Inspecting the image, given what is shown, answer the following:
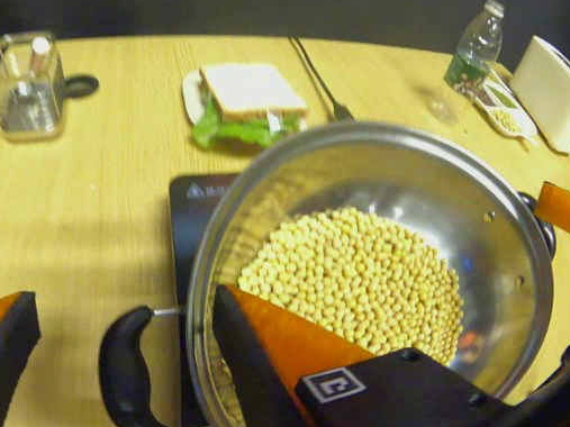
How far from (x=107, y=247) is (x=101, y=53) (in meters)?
0.37

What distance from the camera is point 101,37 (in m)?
0.46

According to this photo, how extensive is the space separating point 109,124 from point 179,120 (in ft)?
0.31

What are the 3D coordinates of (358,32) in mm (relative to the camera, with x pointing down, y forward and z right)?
(-378, 633, 183)

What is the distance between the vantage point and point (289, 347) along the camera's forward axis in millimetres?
118

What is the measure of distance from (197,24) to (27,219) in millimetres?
443

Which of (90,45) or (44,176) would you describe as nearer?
(44,176)

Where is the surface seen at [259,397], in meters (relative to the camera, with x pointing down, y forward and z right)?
(0.067, 0.104, 0.000)

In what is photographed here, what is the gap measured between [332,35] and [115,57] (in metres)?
0.42

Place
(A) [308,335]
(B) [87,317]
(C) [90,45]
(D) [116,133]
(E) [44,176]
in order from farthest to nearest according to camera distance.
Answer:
1. (C) [90,45]
2. (D) [116,133]
3. (E) [44,176]
4. (B) [87,317]
5. (A) [308,335]

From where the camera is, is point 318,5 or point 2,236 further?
point 318,5

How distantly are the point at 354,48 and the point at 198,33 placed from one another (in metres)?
0.33

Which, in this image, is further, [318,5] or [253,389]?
[318,5]

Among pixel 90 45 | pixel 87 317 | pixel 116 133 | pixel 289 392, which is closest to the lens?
pixel 289 392

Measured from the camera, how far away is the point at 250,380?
4.43 inches

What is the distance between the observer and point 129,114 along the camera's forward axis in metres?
0.42

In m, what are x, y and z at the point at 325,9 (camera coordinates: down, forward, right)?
(-0.393, 0.561, 0.113)

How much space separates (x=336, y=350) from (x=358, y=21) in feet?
2.23

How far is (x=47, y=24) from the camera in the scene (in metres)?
0.40

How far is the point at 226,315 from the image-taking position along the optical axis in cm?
14.2

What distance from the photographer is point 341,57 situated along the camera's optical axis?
0.64 meters

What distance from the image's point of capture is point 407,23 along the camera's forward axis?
0.64 m

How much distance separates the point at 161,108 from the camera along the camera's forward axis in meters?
0.45
